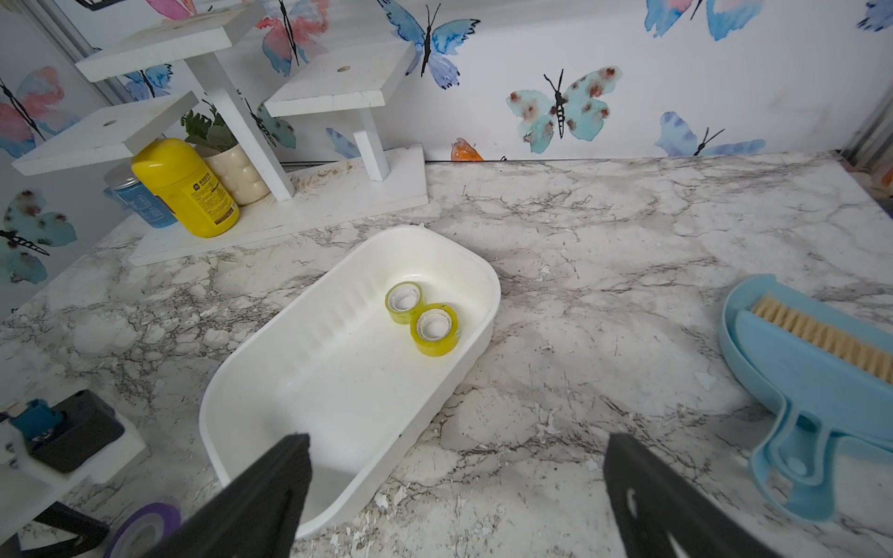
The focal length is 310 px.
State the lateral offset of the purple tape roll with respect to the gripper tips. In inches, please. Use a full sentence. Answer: For the fingers to line up with the purple tape roll, the hand should shift 9.4 inches to the left.
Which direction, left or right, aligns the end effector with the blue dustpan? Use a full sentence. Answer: Compared with the jaws, the blue dustpan is off to the right.
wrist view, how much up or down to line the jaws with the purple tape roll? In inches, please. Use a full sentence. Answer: In the wrist camera image, the vertical offset of the purple tape roll from the gripper's pointing line is 7.4 inches down.
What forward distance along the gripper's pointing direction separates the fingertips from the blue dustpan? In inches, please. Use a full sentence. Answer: Along the tool axis, the blue dustpan sits beyond the tool tip by 3.1 inches.
